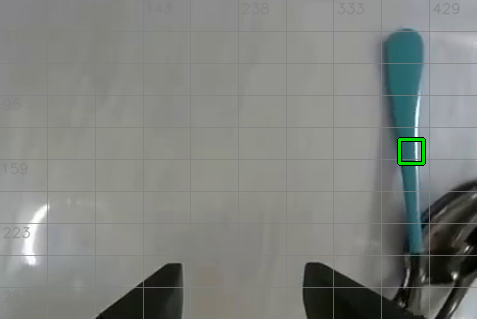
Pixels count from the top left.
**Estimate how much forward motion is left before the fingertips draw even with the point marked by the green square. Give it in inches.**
3.4 inches from the fingertips.

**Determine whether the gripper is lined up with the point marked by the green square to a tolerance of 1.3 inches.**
Nope.

